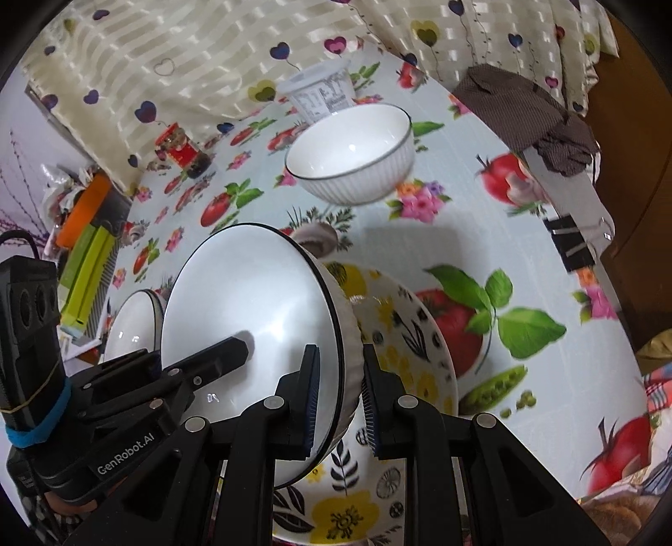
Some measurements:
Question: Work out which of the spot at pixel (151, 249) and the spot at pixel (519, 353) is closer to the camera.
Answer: spot at pixel (519, 353)

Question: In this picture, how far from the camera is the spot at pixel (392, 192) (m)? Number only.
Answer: 0.233

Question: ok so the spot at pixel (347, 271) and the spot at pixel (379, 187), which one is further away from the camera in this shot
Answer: spot at pixel (379, 187)

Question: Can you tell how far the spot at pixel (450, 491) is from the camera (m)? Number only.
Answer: 0.041

